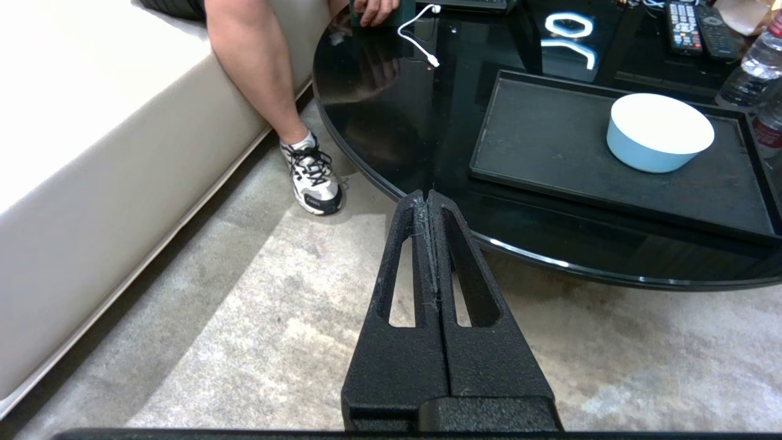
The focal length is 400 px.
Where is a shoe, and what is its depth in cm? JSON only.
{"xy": [316, 182], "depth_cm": 98.8}
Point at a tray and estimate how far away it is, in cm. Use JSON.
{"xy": [541, 153], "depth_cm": 53.3}
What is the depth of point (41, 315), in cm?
65.8
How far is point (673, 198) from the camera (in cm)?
48.1
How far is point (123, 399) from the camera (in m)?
0.79
